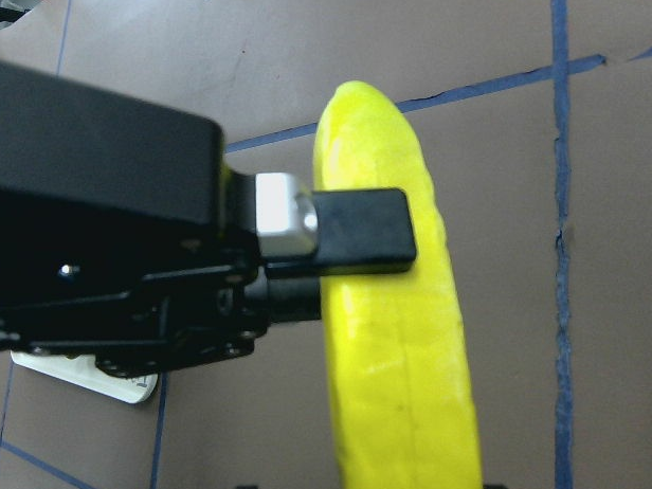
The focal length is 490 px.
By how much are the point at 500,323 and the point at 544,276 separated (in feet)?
0.137

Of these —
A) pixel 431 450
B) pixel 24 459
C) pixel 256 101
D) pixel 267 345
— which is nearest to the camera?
pixel 431 450

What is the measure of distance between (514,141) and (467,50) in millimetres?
87

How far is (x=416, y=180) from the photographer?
5.48 inches

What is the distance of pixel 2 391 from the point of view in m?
0.762

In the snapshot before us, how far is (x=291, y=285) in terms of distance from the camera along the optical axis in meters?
0.151

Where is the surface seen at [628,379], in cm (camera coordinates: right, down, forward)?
(17.2, 7.7, 28.0)

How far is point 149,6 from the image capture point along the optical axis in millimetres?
680

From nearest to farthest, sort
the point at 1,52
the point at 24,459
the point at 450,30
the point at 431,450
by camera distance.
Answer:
the point at 431,450, the point at 450,30, the point at 24,459, the point at 1,52

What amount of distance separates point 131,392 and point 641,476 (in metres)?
0.488

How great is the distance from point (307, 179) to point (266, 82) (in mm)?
130

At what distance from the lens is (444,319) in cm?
12.7

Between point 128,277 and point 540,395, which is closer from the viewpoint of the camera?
point 128,277

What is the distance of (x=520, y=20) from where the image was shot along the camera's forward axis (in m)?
0.352

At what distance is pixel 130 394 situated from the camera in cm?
55.4

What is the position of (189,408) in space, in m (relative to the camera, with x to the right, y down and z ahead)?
(-0.138, 0.166, 0.498)

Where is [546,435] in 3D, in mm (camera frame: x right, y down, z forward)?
(135, 117, 300)

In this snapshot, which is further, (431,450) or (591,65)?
(591,65)

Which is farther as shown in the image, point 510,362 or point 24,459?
point 24,459

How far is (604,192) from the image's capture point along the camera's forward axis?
0.302 meters

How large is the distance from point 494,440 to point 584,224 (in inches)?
5.87

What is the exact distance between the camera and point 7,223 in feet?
0.324

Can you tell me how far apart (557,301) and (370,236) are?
230mm
